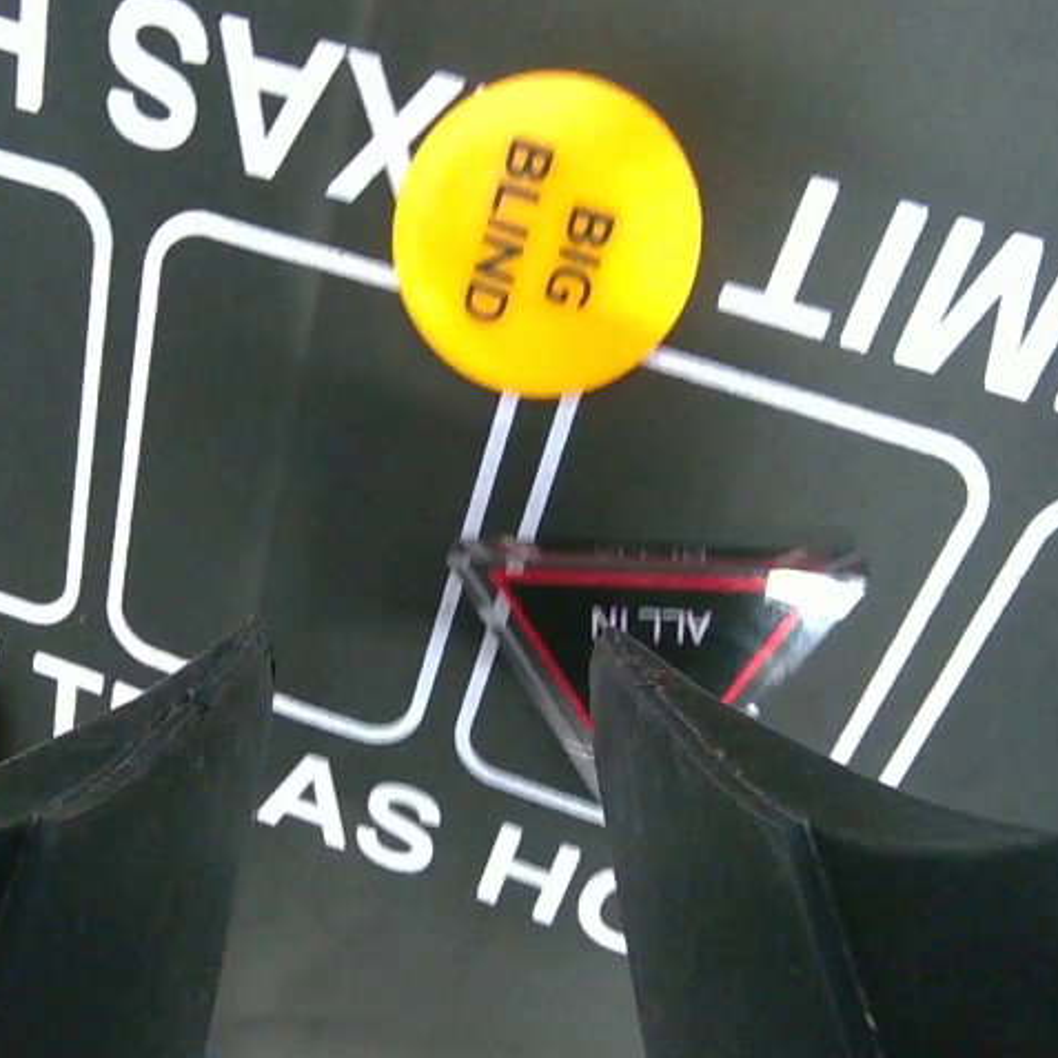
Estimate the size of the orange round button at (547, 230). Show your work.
Real size ~ 4.9 cm
Endpoints: (547, 72), (547, 398)
Size in pixels = 398 - 72 = 326 px
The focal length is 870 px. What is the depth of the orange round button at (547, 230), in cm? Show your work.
Distance from the camera = focal length * real size / size in pixels = 870 * 4.9 / 326 = 13.1 cm
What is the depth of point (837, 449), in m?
0.143
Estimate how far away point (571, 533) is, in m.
0.158
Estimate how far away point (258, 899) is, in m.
0.209
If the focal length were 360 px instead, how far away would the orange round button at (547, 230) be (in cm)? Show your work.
Distance from the camera = focal length * real size / size in pixels = 360 * 4.9 / 326 = 5.4 cm
